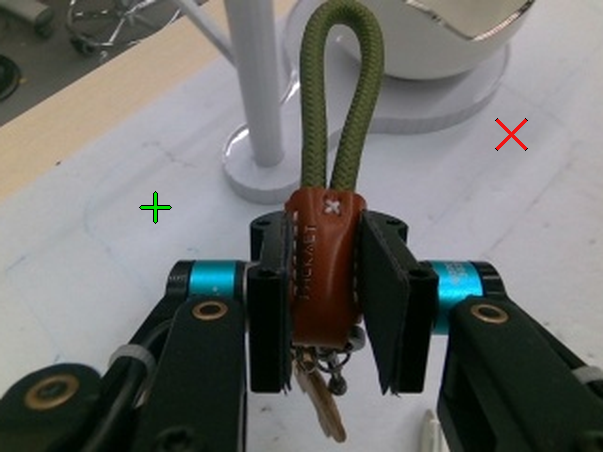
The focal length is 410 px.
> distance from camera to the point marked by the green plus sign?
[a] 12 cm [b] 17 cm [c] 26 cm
c
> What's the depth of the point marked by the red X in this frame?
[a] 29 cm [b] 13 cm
a
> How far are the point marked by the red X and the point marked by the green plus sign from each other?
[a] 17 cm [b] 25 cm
b
